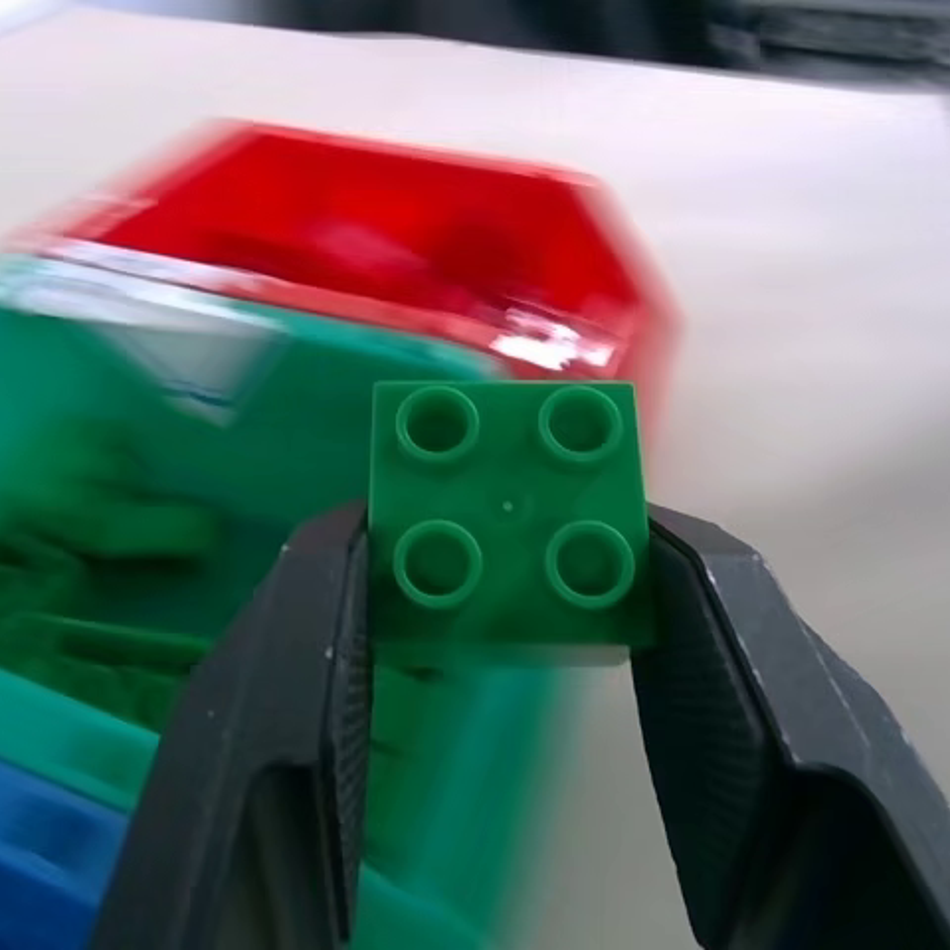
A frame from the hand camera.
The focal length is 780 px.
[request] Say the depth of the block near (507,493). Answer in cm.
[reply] Approximately 9.3 cm
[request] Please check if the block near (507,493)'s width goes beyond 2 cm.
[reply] Yes
